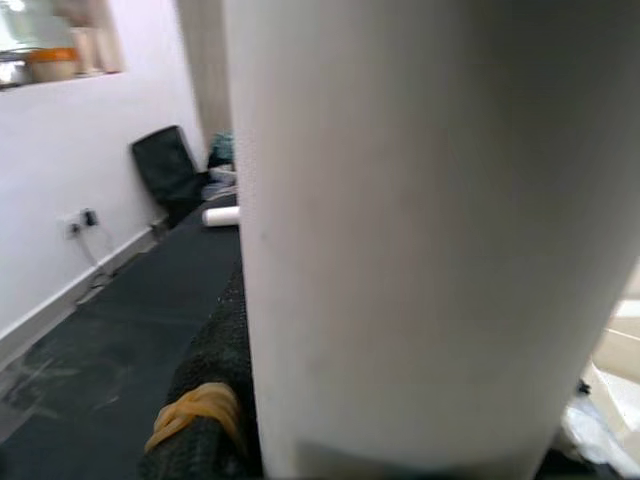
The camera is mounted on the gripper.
Guess how far the leg at <420, 230> is from the lens. 4.5 cm
Distance from the leg at <420, 230> to the surface at <400, 451>? 3.6 cm
Depth of the surface at <60, 396> from the viewer? 33.7 cm
What distance is the surface at <246, 414> from the camera at? 6.9 cm
What's the camera depth reading for the surface at <48, 359>? 37.9 cm
